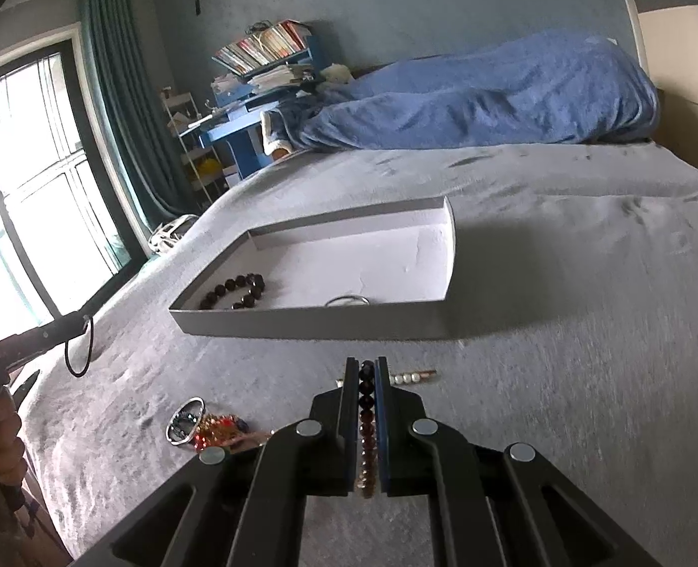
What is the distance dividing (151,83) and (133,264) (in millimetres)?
1316

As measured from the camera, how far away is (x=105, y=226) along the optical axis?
1618mm

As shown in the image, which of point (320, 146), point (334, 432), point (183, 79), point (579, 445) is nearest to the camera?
point (334, 432)

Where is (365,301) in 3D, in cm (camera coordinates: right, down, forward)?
(1.4, 1.6, 27.4)

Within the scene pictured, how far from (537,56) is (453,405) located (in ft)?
3.673

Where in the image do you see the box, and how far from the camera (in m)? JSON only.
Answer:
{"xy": [316, 323], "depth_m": 0.239}

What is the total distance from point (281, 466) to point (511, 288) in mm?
237

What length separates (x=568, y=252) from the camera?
252 mm

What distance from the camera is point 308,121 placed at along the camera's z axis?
1034 mm

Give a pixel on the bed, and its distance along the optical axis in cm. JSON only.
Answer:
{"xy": [592, 276], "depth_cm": 21.4}

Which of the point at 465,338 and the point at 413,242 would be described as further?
the point at 413,242

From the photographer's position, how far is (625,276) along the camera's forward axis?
197 millimetres

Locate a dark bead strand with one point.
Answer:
[365,416]

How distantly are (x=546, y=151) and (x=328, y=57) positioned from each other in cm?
150.0

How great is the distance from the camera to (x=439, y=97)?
2.684 ft

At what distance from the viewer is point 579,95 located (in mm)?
557

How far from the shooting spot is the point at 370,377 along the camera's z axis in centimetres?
11.0

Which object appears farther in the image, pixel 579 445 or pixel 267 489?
pixel 579 445

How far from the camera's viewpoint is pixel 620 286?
0.191 meters

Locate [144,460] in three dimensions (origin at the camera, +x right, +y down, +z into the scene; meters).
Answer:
(-0.169, 0.141, 0.179)
